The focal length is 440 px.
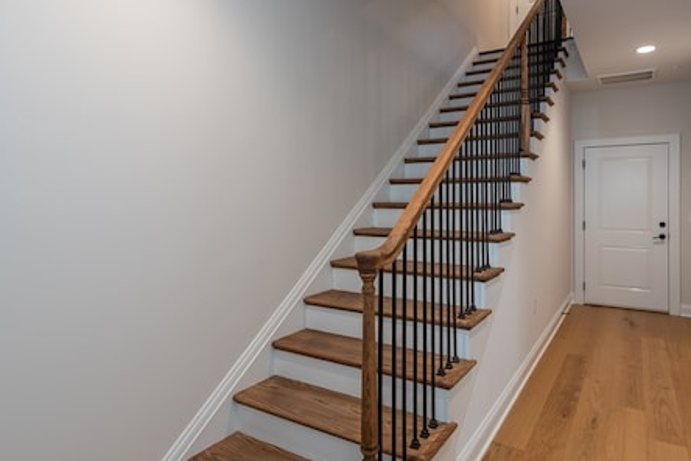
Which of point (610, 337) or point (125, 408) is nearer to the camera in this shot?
point (125, 408)

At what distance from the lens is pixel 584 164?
4.87 metres

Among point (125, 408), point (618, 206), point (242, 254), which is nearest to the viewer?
point (125, 408)

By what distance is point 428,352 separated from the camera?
207 cm

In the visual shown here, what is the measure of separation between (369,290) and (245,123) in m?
1.24

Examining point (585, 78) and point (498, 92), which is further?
point (585, 78)

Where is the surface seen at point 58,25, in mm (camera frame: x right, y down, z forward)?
(-951, -687, 1593)

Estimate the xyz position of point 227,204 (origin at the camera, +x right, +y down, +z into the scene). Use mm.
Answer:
(-543, -123, 2172)

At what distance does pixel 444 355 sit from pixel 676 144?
4112 millimetres

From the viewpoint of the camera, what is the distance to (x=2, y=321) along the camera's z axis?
151cm

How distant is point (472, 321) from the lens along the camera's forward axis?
1.96 m

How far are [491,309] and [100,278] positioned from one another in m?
1.71

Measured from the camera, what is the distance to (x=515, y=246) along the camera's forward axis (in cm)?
264

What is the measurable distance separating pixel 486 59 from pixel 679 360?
3.28 meters

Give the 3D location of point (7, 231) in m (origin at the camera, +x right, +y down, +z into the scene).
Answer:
(-1.04, 0.00, 1.51)

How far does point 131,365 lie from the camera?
6.06ft

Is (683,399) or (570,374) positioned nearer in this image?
(683,399)

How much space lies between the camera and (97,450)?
1.75 m

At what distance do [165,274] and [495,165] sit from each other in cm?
184

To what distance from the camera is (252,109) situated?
2258 mm

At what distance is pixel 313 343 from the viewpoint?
2341 mm

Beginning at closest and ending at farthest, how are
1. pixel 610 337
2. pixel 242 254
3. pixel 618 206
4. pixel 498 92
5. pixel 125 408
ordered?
pixel 125 408 < pixel 242 254 < pixel 498 92 < pixel 610 337 < pixel 618 206

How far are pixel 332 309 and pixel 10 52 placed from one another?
168 centimetres
